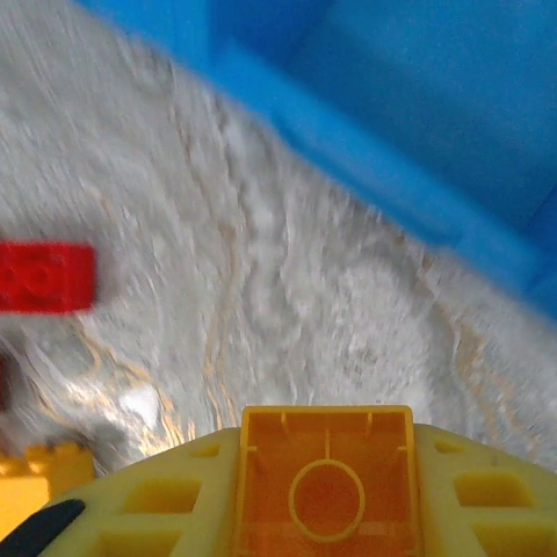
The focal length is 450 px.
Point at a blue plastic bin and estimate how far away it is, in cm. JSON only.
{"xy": [518, 130], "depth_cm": 19.3}
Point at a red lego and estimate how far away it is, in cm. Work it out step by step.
Location: (37, 277)
Endpoints: (22, 243), (22, 311)
Size in the image = 311 − 243 = 68 px
Real size ≈ 3.1 cm
Distance from the camera = focal length × real size ÷ size in the image = 450 × 3.1 ÷ 68 = 20.5 cm
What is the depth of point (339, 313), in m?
0.206
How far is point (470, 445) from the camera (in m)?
0.081
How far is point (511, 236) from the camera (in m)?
0.143
